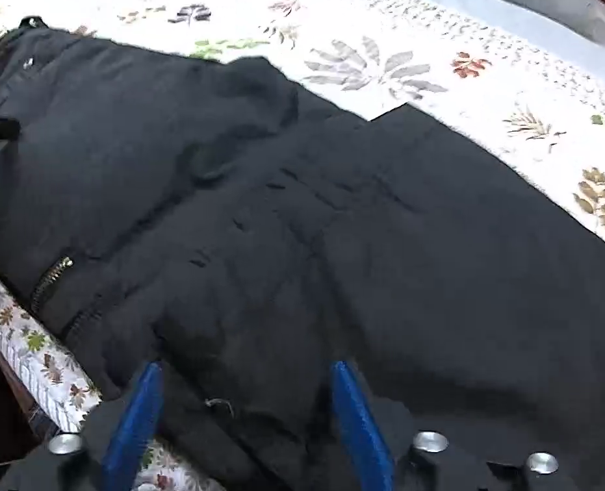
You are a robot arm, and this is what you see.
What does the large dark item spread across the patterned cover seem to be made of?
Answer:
It seems to be made of fabric.
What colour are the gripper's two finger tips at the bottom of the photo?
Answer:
The gripper's finger tips are blue.
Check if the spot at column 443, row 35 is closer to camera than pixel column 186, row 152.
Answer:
No.
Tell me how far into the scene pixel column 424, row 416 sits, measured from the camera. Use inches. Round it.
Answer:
Approximately 6 inches.
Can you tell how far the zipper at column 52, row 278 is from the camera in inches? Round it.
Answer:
Approximately 7 inches.
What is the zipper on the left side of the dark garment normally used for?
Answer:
Opening and closing a pocket or other opening
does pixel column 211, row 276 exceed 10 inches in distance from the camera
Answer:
No.
